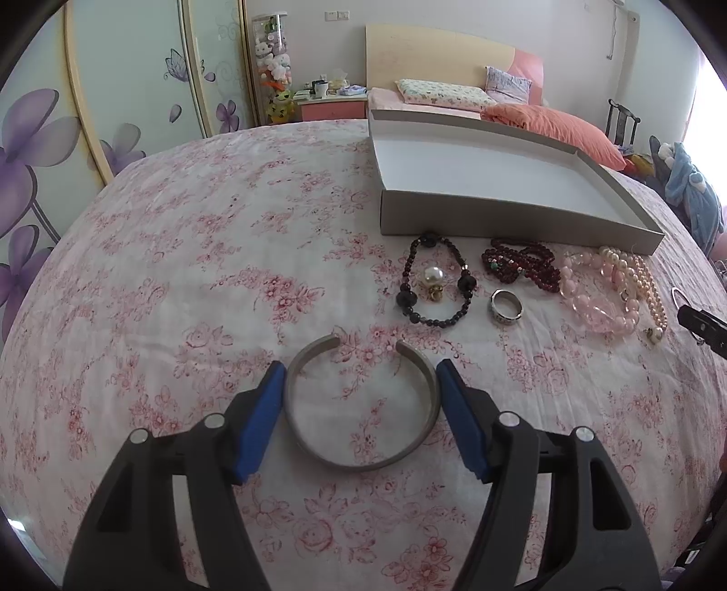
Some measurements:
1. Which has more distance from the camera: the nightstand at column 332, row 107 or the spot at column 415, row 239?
the nightstand at column 332, row 107
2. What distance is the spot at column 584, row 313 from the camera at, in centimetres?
14.0 centimetres
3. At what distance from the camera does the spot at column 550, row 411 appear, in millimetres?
108 millimetres
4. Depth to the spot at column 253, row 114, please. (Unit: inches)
68.0 inches
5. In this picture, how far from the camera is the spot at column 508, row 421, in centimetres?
6.9 centimetres
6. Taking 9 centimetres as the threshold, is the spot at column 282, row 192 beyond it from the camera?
yes
